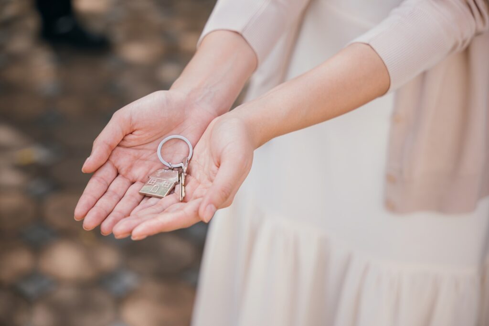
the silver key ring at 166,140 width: 32 millimeters
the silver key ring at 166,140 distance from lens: 731 millimeters
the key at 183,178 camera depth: 700 millimeters
